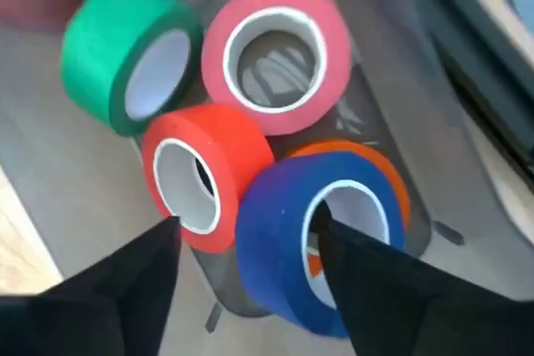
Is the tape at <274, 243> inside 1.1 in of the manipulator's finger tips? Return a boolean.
True
